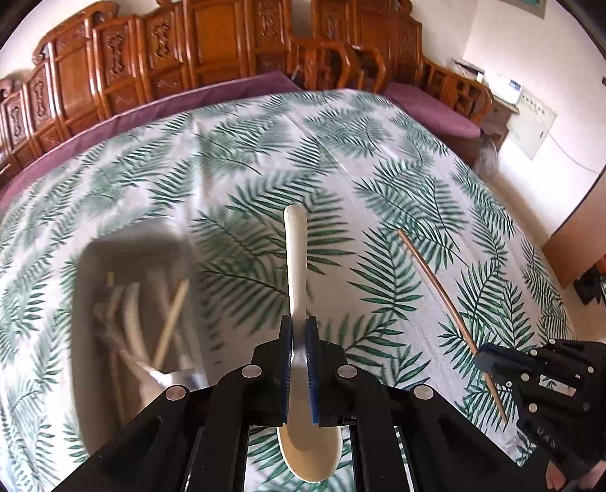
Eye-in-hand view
The scene depth at point x=214, y=411 is 56 mm.
In camera coordinates, point x=304, y=423 has a depth of 105 mm.
Along the camera's viewing axis, point x=410, y=159 is 383 mm out.
Seen from the camera, the partly filled tray @ x=100, y=262 lies at a depth of 189 mm.
How much farther point x=497, y=172 is than point x=245, y=107 from the camera: 841 mm.
Looking through the camera, point x=230, y=322 is about 202 mm away.
Taking depth into account, the partly filled tray @ x=100, y=262 and point x=245, y=107 are 419 mm apart.
